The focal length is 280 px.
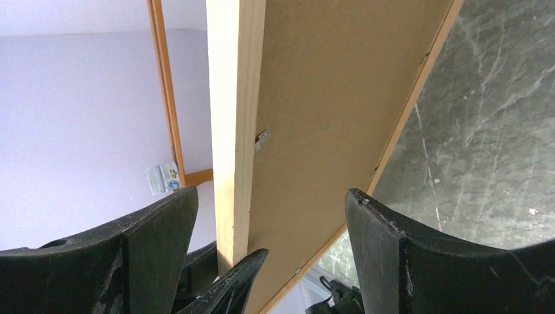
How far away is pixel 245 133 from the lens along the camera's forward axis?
0.485 feet

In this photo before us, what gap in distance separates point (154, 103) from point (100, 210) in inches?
11.60

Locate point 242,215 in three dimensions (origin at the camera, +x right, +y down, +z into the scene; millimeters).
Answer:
(-27, 40, 189)

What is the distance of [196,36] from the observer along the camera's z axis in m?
0.807

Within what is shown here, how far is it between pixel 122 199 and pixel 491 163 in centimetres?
74.4

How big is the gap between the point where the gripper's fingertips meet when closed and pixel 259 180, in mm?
45

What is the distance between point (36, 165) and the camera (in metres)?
0.623

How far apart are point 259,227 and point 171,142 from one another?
0.522 meters

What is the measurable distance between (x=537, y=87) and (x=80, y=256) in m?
0.382

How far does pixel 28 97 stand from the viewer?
2.045 feet

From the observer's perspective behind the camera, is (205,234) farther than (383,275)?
Yes

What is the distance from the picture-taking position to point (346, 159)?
0.963 feet

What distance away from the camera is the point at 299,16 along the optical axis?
148 millimetres

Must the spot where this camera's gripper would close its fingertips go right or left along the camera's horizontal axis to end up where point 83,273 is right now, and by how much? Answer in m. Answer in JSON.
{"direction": "left", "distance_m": 0.039}

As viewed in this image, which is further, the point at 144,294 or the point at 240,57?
the point at 240,57

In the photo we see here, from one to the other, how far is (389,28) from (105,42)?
729 mm

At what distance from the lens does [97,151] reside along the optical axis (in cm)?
67.6

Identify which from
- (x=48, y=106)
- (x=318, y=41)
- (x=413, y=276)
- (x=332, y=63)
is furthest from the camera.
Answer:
(x=48, y=106)

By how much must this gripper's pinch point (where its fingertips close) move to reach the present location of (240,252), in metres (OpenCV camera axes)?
(-0.027, 0.056, 0.067)

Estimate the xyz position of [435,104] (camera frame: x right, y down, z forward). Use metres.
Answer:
(0.206, -0.069, 0.381)

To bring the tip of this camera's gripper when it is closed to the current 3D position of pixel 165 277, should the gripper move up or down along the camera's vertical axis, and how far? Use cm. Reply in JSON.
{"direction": "down", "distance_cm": 2.7}

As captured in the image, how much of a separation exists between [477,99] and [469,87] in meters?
0.017

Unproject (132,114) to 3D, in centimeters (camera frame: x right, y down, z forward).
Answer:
(-38.1, -10.4, 71.6)

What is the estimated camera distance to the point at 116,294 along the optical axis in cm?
7.5

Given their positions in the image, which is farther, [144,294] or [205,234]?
[205,234]

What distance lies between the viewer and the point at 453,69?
350 millimetres

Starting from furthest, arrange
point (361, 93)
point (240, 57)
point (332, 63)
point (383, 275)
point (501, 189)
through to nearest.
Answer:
point (501, 189) > point (361, 93) > point (332, 63) > point (240, 57) > point (383, 275)
